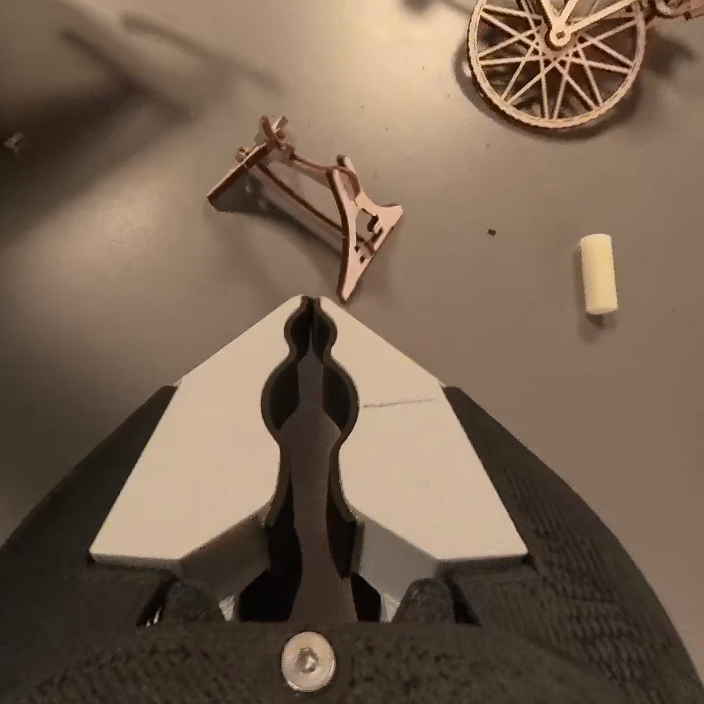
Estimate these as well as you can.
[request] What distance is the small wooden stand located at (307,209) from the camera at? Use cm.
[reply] 15.2
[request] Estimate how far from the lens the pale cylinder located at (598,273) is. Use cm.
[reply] 16.7
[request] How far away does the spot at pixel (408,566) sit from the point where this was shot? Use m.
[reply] 0.068
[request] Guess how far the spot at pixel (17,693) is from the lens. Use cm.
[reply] 4.9
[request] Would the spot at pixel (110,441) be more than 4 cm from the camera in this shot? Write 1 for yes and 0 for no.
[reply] 1
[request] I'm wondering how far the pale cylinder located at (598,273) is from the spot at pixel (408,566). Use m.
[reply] 0.138
